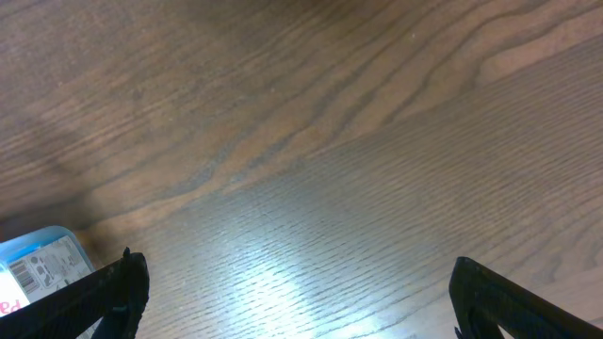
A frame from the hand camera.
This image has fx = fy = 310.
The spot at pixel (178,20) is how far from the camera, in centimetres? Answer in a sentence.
The depth of the spot at pixel (178,20) is 23.6 cm.
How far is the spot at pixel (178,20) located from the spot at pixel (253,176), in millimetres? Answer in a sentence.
In the real scene, the spot at pixel (178,20) and the spot at pixel (253,176) are separated by 135 mm, point to point.
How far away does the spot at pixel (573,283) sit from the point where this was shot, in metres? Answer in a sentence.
Measured from the camera, the spot at pixel (573,283) is 0.258 m away.
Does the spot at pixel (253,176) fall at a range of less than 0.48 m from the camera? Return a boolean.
True
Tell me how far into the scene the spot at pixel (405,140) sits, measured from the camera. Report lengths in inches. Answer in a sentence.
Measured from the camera, the spot at pixel (405,140) is 9.6 in away.
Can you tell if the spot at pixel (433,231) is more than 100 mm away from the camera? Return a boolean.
True
